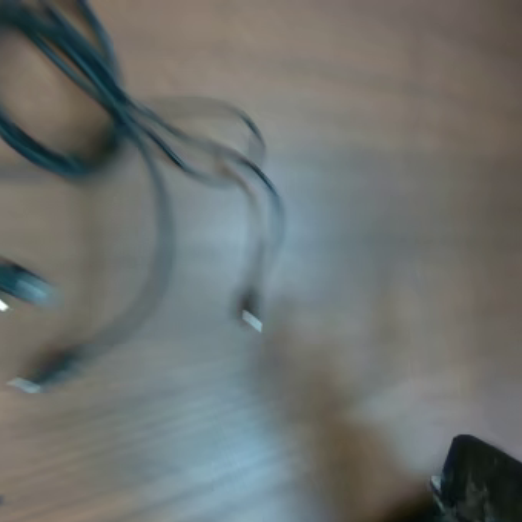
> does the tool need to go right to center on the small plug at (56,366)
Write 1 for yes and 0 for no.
0
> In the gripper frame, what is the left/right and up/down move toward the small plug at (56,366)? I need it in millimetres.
left 87 mm and down 94 mm
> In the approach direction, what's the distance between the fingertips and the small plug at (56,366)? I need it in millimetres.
~156 mm
